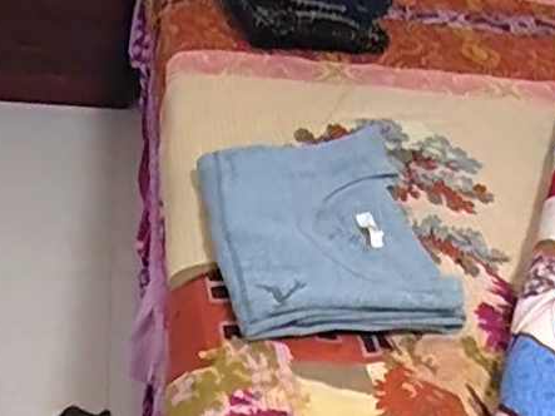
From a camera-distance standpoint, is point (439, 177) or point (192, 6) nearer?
point (439, 177)

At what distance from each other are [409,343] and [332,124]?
1.389ft

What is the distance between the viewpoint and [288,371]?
0.625m

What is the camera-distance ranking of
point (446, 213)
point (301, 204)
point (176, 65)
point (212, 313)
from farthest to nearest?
1. point (176, 65)
2. point (446, 213)
3. point (301, 204)
4. point (212, 313)

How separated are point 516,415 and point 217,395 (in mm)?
242

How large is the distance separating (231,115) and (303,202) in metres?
0.301

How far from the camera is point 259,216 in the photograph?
771mm

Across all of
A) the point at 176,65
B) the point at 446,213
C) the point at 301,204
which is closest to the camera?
the point at 301,204

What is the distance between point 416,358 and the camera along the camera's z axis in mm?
672

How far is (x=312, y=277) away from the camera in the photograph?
2.223 ft

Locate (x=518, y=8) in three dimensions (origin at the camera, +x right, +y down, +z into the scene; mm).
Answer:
(528, -438, 1574)

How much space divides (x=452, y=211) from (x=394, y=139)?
183mm

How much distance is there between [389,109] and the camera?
3.576 feet

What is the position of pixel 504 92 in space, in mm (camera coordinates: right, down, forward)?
(378, -193, 1197)

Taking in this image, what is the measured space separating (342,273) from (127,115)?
1575 millimetres

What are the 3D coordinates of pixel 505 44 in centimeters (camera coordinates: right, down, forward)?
(44.1, -31.6, 138.8)

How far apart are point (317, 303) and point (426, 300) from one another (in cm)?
10.7

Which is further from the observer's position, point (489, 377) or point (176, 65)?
point (176, 65)

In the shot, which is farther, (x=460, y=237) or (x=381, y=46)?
(x=381, y=46)

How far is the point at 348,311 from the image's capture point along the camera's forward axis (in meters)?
0.661

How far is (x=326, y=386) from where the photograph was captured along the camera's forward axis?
623 mm

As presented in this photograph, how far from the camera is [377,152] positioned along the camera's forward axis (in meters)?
0.865

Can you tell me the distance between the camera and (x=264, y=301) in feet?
2.136
